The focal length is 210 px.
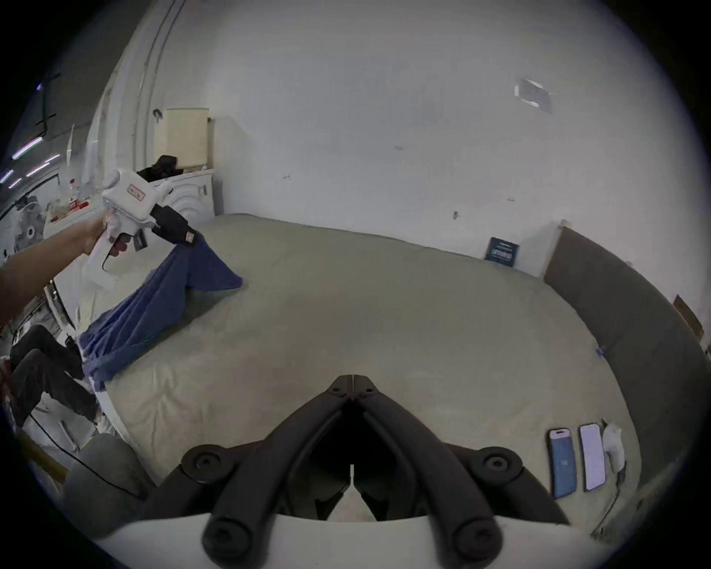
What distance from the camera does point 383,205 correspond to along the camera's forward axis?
40.36 inches

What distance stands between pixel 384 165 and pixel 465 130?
443 mm

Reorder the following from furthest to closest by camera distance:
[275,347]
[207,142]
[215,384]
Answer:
[207,142] > [275,347] > [215,384]

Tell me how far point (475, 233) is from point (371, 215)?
550mm

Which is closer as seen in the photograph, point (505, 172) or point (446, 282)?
point (446, 282)

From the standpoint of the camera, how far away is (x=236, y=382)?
29.2 cm

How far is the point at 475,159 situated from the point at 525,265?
0.619 m

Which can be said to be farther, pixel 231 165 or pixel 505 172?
pixel 231 165

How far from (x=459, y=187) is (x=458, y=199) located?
0.194 ft

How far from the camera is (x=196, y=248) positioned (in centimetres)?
36.8

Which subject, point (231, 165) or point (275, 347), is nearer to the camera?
point (275, 347)

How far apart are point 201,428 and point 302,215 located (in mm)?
1164

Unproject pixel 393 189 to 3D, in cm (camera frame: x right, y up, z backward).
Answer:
(18.9, 47.5, -97.4)

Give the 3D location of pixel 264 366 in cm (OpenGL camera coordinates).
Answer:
(-16.2, -14.4, -33.2)

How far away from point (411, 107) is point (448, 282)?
83.8cm

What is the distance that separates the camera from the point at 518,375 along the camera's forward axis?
334 millimetres

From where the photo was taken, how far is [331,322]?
0.450 metres

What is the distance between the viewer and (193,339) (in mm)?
347

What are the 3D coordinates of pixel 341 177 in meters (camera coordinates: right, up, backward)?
(-0.073, 0.563, -1.019)

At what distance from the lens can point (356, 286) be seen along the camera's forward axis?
0.590 meters

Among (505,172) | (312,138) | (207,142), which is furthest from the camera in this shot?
(207,142)

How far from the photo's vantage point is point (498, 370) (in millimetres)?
353

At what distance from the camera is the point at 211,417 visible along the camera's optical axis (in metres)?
0.229
